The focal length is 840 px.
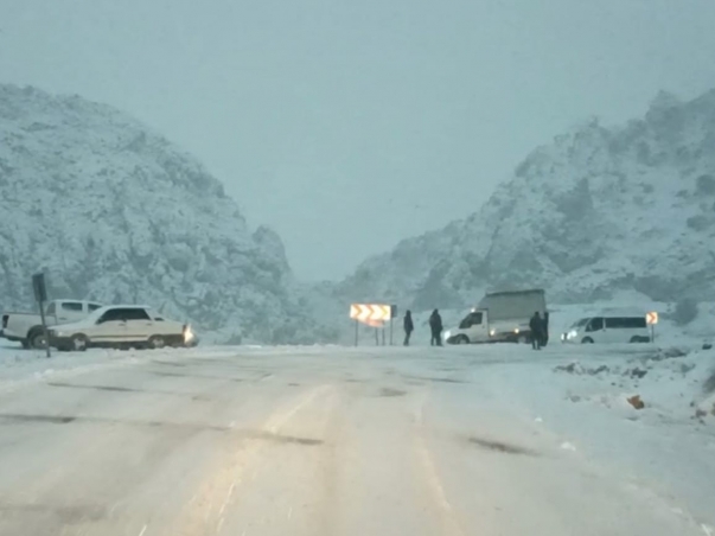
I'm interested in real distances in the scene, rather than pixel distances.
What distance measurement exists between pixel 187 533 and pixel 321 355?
23.0 metres

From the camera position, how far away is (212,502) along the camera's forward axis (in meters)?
6.66

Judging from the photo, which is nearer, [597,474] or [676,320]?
[597,474]

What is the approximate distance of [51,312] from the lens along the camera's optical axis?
36.0 metres

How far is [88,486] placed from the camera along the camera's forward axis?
23.2 ft

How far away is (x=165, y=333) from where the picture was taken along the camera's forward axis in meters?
32.4

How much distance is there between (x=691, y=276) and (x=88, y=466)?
3133 inches

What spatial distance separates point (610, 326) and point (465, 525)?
47.4 metres

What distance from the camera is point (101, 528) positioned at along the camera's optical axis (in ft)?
19.3

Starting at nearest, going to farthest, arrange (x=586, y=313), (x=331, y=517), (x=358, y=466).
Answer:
(x=331, y=517)
(x=358, y=466)
(x=586, y=313)

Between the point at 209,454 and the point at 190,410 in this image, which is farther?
the point at 190,410

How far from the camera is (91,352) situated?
24179mm

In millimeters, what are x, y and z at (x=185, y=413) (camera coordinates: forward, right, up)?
(11458, -2364, -1998)

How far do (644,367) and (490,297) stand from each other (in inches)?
1192

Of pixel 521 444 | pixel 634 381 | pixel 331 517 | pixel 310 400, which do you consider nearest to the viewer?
pixel 331 517

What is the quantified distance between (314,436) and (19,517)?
4263 mm

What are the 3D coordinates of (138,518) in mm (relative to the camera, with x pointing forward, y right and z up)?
(6153, -1622, -1854)

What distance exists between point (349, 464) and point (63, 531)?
10.6 ft

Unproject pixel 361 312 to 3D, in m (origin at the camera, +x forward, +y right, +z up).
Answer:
(40.61, 0.17, -2.16)

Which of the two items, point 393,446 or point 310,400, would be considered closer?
point 393,446

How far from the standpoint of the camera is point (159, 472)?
7.70m

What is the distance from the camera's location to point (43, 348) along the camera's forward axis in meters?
31.2

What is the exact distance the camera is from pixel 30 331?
3127 centimetres
